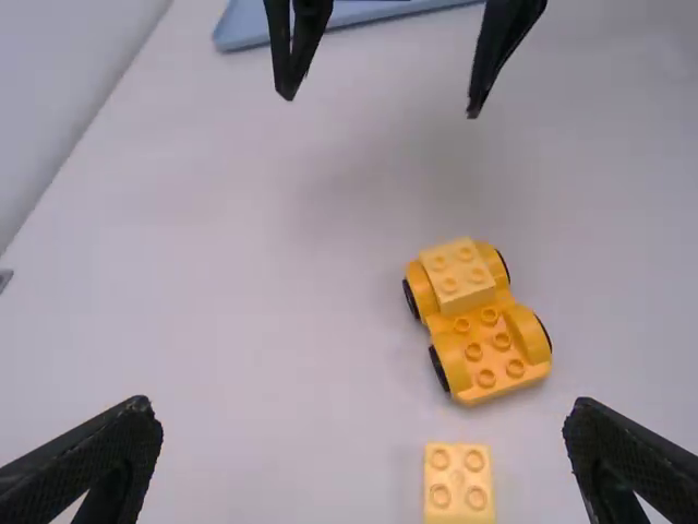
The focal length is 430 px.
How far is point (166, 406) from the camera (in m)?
0.279
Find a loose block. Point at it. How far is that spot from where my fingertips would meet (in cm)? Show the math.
Where the fingertips would meet: at (360, 420), depth: about 9.5 cm
Loose block: at (459, 483), depth: about 19.7 cm
Forward = object depth - fingertip depth = 19.7 - 9.5 = 10.2 cm
Right of the fingertips: about 4.7 cm
Down from the fingertips: about 6.6 cm
Total distance = sqrt(forward^2 + right^2 + down^2) = sqrt(10.2^2 + 4.7^2 + 6.6^2) = 13.0 cm
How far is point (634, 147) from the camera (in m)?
0.306
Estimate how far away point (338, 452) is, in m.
0.237
